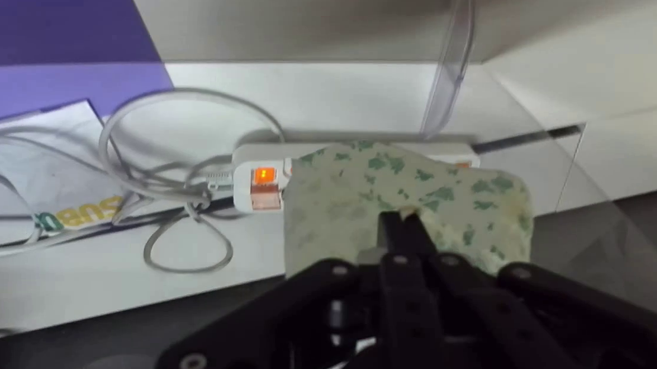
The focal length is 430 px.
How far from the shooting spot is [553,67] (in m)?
0.549

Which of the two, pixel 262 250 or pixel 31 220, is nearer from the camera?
pixel 31 220

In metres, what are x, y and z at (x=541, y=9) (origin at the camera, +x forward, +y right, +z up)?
(0.493, 0.238, 0.195)

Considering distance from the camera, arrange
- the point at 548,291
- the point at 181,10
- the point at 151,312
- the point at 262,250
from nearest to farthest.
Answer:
1. the point at 548,291
2. the point at 181,10
3. the point at 262,250
4. the point at 151,312

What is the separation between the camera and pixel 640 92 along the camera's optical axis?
0.608 meters

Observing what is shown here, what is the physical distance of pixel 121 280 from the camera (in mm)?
618

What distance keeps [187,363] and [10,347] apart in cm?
75.5

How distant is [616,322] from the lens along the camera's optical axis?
0.101 meters

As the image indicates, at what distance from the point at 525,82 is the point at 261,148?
0.341 m

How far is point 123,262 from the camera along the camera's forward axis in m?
0.597

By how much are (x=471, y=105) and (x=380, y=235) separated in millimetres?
401

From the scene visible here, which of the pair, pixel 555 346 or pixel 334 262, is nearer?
pixel 555 346

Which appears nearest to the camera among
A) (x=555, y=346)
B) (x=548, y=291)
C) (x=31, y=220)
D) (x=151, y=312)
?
(x=555, y=346)

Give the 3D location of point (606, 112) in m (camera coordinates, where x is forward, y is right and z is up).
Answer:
(0.620, 0.391, 0.102)

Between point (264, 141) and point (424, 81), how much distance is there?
205mm

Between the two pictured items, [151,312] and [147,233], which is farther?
[151,312]

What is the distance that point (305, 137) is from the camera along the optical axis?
1.749ft

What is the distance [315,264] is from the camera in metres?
0.123

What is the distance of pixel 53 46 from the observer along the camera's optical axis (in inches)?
16.09

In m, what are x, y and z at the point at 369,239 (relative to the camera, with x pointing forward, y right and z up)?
(0.176, 0.016, -0.022)

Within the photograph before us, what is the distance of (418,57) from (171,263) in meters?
0.429

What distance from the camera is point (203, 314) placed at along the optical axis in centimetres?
68.7
